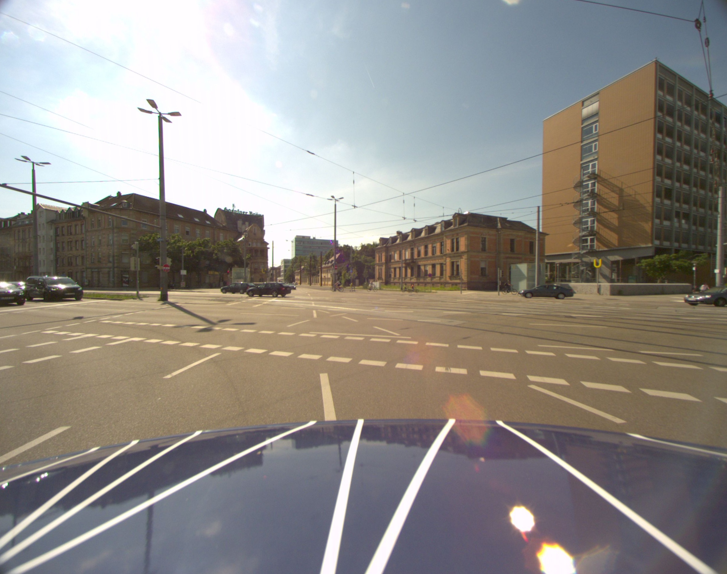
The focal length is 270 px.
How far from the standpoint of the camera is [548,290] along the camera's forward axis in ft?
89.2

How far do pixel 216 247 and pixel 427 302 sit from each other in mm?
55124

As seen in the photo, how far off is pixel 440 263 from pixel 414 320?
4428 centimetres

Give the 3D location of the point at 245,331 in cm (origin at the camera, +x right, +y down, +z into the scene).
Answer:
(-390, 147, 889)

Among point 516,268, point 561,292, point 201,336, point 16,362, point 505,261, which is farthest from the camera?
point 505,261

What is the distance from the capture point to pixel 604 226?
51125 millimetres

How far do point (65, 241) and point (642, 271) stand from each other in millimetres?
115936

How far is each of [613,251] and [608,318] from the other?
5237 centimetres

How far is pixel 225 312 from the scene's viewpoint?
46.2ft

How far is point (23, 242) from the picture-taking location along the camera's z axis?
65.6 metres

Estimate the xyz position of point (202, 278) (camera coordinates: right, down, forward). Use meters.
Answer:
(-39.70, -2.14, 66.14)

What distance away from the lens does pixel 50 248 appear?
5975 centimetres

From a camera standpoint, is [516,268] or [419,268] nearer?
[516,268]

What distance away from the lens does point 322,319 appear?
1146 cm

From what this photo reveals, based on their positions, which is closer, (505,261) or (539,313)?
(539,313)

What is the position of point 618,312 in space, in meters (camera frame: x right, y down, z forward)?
(13.69, 1.36, 14.65)

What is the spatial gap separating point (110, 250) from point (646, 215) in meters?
97.1

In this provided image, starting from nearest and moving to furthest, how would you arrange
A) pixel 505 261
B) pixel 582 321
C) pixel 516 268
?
pixel 582 321 → pixel 516 268 → pixel 505 261

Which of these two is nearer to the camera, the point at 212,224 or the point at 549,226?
the point at 549,226

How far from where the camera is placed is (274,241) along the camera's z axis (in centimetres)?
7491

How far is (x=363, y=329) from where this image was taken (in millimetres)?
9557

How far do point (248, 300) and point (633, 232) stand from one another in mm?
62707

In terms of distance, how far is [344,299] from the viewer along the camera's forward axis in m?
23.6
